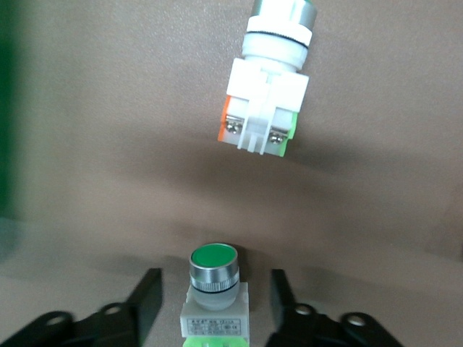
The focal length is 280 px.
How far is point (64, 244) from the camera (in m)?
0.17
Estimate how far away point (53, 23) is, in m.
0.14
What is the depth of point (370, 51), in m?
0.14
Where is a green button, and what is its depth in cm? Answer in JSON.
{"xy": [214, 254], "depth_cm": 15.2}
